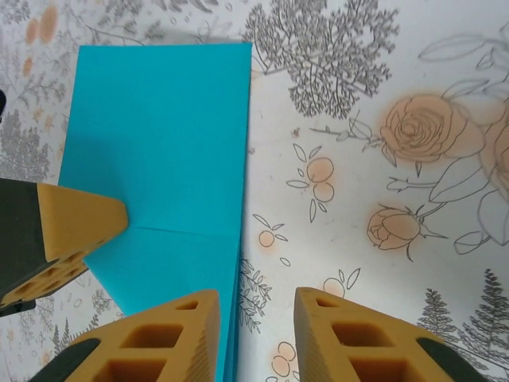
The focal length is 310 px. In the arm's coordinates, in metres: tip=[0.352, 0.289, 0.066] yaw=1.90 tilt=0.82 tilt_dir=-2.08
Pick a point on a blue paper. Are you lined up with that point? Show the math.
Blue paper: pixel (157, 129)
Going straight down, the gripper lands at: (326, 280)
Offset right in the image ≈ -0.082 m
Offset up in the image ≈ 0.076 m
Image right, in the arm's axes = (cos(yaw), sin(yaw)) = (cos(1.90), sin(1.90)) = (-0.323, 0.946)
Image up, in the arm's axes = (-sin(yaw), cos(yaw)) = (-0.946, -0.323)
Move = offset right × image right + offset up × image up = -0.082 × (-0.323, 0.946) + 0.076 × (-0.946, -0.323) = (-0.045, -0.102) m
Goal = tip + move = (0.352, 0.289) + (-0.045, -0.102) = (0.307, 0.187) m
Distance to move = √((-0.045)² + (-0.102)²) = 0.111 m
Lined up (within 0.02 m)? 0.111 ≥ 0.02, so no
